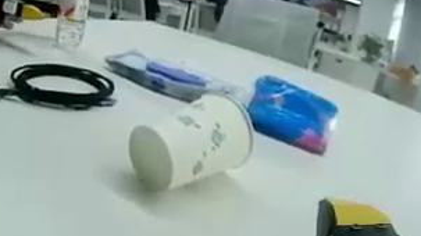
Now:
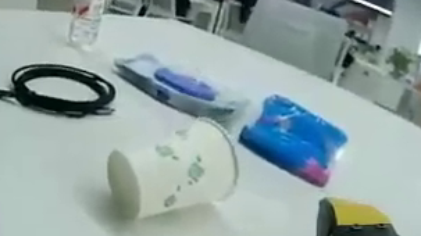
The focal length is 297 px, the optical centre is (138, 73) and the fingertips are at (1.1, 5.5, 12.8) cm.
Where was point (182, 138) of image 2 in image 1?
[200, 109]
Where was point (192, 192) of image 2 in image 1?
[215, 158]
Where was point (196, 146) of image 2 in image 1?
[213, 115]
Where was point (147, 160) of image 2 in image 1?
[173, 129]
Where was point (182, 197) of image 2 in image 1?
[208, 164]
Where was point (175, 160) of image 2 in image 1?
[198, 128]
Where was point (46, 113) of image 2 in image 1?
[51, 107]
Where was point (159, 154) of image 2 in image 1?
[182, 124]
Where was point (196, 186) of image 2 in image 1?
[219, 151]
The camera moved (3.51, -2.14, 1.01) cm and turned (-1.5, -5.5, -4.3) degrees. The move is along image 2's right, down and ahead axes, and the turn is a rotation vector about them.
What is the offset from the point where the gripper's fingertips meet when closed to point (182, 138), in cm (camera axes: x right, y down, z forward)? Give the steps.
Match in image 1: (200, 109)
Lens distortion: small
Without the rotation = (200, 109) rotated by (1.5, 5.5, 4.3) degrees = (228, 108)
Shift in x = 228 - 182 = 46 px
Pixels from centre = 228 - 138 = 90 px
Depth = (focal length * move right - pixels from centre * move ahead) / shift = (297 * 3.51 - 90 * 1.01) / 46 = (1042.47 - 90.9) / 46 = 951.57 / 46 = 20.7 cm
Right of the camera = (x - centre x) * depth / focal length = (182 - 138) * 20.7 / 297 = 3.1 cm
Down from the camera = (y - centre y) * depth / focal length = (138 - 73) * 20.7 / 297 = 4.5 cm
Offset = (right, down, depth) - fingertips = (3.1, 4.5, 20.7) - (1.1, 5.5, 12.8) = (2.0, -1.0, 7.9) cm
Between the fingers? no
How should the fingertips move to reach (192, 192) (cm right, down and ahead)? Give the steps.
Match in image 1: (215, 158)
Lens distortion: noticeable, but triangulation still works here
Without the rotation = (215, 158) rotated by (1.5, 5.5, 4.3) degrees = (239, 159)
Shift in x = 239 - 192 = 47 px
Pixels from centre = 239 - 138 = 101 px
Depth = (focal length * move right - pixels from centre * move ahead) / shift = (297 * 3.51 - 101 * 1.01) / 47 = (1042.47 - 102.01) / 47 = 940.46 / 47 = 20.0 cm
Right of the camera ≈ 3.9 cm
Down from the camera ≈ 8.6 cm
Offset = (right, down, depth) - fingertips = (3.9, 8.6, 20.0) - (1.1, 5.5, 12.8) = (2.8, 3.1, 7.2) cm
Between the fingers? no
